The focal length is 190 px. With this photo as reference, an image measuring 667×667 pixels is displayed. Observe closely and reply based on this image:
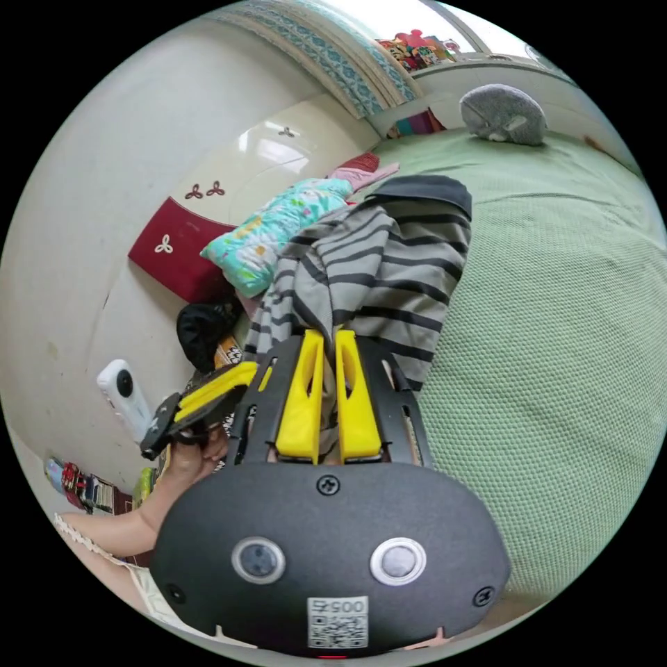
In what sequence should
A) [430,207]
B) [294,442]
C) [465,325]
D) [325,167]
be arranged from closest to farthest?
[294,442], [430,207], [465,325], [325,167]

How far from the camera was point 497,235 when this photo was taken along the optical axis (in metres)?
0.24

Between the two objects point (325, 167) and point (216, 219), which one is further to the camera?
point (325, 167)

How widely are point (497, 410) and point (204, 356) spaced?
0.80 meters

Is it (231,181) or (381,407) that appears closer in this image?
(381,407)

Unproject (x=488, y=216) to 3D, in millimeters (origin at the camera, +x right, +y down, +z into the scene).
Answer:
(297, -238, 262)

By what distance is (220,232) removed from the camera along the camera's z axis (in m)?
0.64

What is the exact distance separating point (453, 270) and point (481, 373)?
0.418ft

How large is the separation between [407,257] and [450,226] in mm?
65

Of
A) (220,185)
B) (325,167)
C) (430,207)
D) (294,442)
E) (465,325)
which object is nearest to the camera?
(294,442)

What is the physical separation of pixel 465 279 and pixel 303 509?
326mm

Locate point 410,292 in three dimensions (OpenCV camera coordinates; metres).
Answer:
(0.075, -0.046, 0.183)

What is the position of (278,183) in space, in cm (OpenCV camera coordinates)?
(-26.7, -72.0, 70.4)

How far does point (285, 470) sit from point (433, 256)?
0.22 m

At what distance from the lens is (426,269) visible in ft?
0.58

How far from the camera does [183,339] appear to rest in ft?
1.86

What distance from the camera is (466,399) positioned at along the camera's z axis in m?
0.20

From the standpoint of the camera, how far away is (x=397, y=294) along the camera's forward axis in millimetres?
185

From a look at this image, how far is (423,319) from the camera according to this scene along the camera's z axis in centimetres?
18.7

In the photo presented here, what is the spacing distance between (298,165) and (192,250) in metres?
0.65

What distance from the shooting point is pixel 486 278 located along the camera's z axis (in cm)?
22.9

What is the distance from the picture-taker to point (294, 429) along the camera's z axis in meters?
0.07

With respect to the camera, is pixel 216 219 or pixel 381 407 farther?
pixel 216 219
